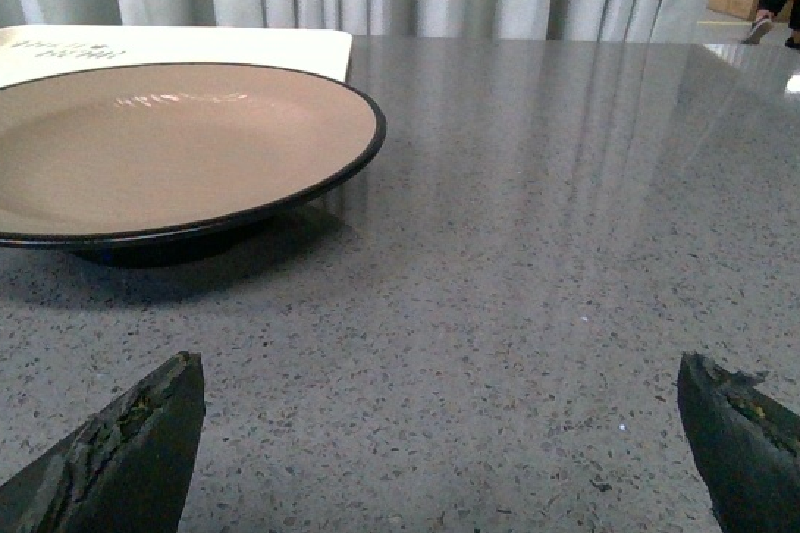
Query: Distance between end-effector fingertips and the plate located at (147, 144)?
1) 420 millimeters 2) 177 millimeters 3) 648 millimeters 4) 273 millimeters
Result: 4
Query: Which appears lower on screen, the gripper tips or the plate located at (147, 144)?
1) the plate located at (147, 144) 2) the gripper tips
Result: 2
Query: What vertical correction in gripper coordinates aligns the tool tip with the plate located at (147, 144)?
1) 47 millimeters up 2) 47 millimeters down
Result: 2
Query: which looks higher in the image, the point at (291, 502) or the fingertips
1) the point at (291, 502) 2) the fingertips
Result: 2
